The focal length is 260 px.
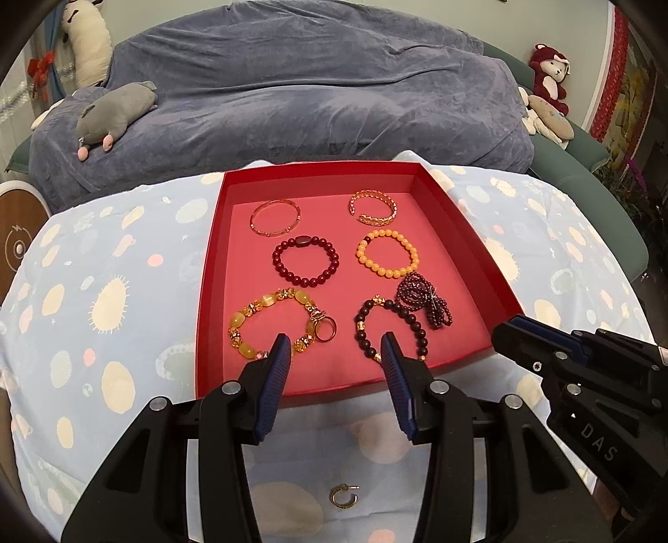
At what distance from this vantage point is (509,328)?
115 millimetres

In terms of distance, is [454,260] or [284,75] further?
[284,75]

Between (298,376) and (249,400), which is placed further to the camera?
(298,376)

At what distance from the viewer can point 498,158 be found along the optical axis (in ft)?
2.816

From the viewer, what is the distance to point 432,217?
0.954ft

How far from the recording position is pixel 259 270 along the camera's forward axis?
0.773 feet

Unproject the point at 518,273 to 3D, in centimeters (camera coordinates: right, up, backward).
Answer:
(22.9, -0.2, -26.1)

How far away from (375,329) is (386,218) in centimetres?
13.4

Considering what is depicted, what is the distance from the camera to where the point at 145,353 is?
0.557 feet

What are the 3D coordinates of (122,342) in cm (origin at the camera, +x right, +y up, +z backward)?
(-19.6, -6.6, -17.1)

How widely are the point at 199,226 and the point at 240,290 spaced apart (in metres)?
0.113

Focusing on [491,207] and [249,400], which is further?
[491,207]

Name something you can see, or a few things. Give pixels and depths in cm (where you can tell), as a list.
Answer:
- worktop cloth [104,292]
- red tray [467,250]: 23.5 cm
- grey-blue throw [313,83]: 88.8 cm
- amber bracelet [273,323]
- small gold hoop earring [344,496]
- gold ring [325,331]

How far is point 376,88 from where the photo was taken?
0.921 m

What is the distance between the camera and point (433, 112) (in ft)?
2.595

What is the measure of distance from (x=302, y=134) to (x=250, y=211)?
54.7 centimetres

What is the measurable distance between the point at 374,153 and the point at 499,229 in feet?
1.927

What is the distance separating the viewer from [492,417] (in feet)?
0.204
